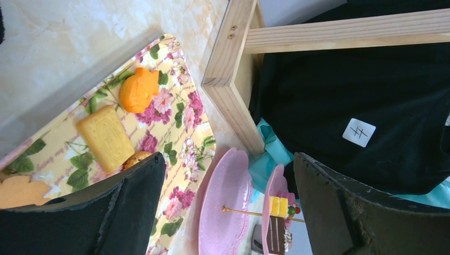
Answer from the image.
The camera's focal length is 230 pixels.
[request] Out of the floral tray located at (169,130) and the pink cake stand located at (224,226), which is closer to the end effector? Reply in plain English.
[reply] closer: the floral tray
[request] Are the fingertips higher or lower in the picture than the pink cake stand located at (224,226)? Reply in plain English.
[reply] In the picture, the fingertips appear higher than the pink cake stand located at (224,226).
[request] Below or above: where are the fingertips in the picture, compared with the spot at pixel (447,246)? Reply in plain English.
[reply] In the picture, the fingertips are above the spot at pixel (447,246).
